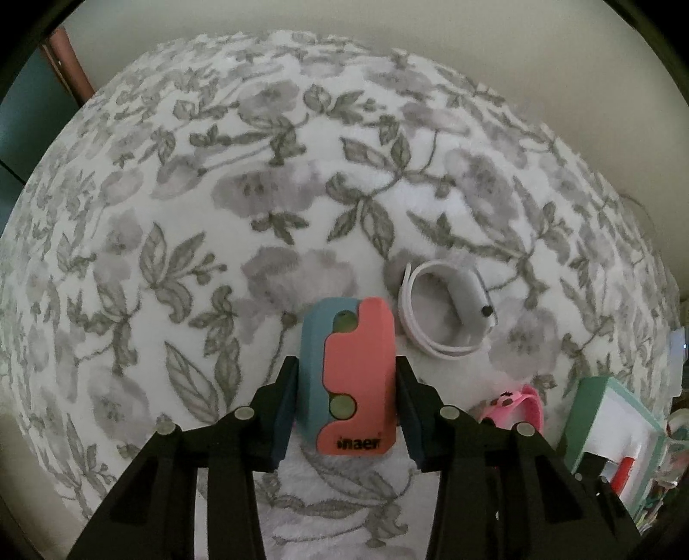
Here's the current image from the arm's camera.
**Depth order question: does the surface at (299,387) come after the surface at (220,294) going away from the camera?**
no

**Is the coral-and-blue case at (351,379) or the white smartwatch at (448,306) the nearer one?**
coral-and-blue case

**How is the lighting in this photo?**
The lighting is fairly dim and soft, with dark corners around the edge of the view.

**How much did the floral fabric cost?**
The photo can't show what the floral fabric cost, so I can't tell.

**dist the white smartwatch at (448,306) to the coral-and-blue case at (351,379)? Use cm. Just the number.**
8.3

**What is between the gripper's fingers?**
The gripper has a coral-and-blue object with two round openings between its fingers.

